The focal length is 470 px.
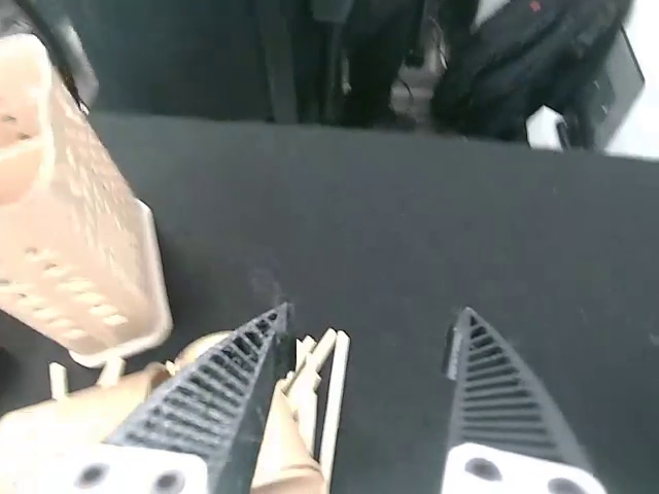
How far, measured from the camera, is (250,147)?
1.410 ft

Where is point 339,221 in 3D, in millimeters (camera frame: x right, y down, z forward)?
(13, -15, 379)

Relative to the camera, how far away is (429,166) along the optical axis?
40.2cm

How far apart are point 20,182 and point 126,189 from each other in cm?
7.3

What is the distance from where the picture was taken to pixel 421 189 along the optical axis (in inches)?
15.36

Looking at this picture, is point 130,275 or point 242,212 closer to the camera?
point 130,275

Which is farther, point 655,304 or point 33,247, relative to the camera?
point 655,304

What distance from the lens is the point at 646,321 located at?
0.32 metres

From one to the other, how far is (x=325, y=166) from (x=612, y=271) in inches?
9.28

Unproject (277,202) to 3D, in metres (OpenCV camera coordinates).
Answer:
(-0.039, -0.032, 0.394)

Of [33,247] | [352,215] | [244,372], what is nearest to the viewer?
[244,372]

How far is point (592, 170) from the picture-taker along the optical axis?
0.39m

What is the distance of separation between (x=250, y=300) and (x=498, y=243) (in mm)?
193

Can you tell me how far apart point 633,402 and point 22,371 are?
1.349 feet

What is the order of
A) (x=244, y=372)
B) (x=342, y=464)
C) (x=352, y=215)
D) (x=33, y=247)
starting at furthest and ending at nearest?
(x=352, y=215) > (x=342, y=464) > (x=33, y=247) > (x=244, y=372)

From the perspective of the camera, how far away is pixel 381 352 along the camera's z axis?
0.32 metres

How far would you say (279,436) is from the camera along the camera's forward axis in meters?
0.22

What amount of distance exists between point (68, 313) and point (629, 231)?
39.6 cm

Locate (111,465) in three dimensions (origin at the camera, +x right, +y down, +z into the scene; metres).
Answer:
(-0.034, 0.036, 0.075)

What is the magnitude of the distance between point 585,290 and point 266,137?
291 millimetres

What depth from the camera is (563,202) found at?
0.37m

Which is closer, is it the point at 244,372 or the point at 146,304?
the point at 244,372

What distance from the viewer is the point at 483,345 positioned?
110mm
